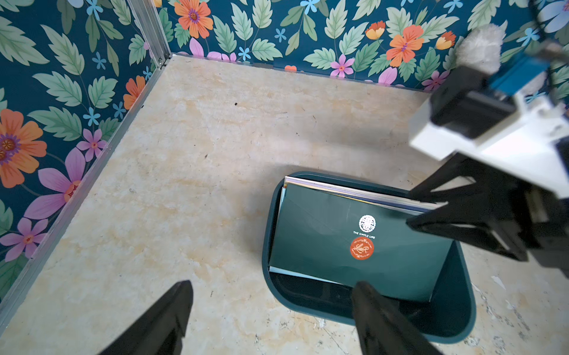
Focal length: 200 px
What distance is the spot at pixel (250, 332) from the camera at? Its depth is about 24.7 cm.
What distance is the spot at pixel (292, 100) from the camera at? Its depth is about 46.7 cm.
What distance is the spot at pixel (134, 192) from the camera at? Its depth is about 32.9 cm.
